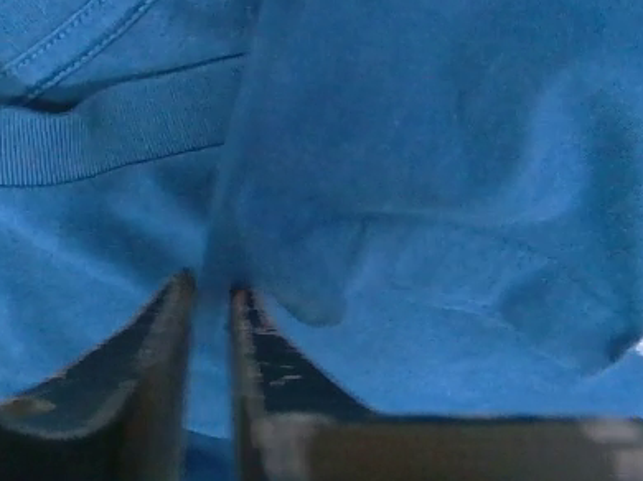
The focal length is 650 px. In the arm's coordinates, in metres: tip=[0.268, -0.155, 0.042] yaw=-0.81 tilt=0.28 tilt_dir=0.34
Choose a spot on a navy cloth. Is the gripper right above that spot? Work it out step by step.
Navy cloth: at (414, 78)
Going straight down, the gripper lands at: (202, 225)
Offset right in the image ≈ 0.051 m
Offset up in the image ≈ 0.040 m
Image right, in the arm's axes = (cos(yaw), sin(yaw)) = (cos(-0.81), sin(-0.81)) = (0.689, -0.724)
Image up, in the arm's axes = (-sin(yaw), cos(yaw)) = (0.724, 0.689)
Move = offset right × image right + offset up × image up = 0.051 × (0.689, -0.724) + 0.040 × (0.724, 0.689) = (0.064, -0.009) m
New position = tip + move = (0.268, -0.155) + (0.064, -0.009) = (0.332, -0.164) m
Distance to move = √(0.064² + (-0.009)²) = 0.065 m
Lined up (within 0.02 m)? 0.065 ≥ 0.02, so no
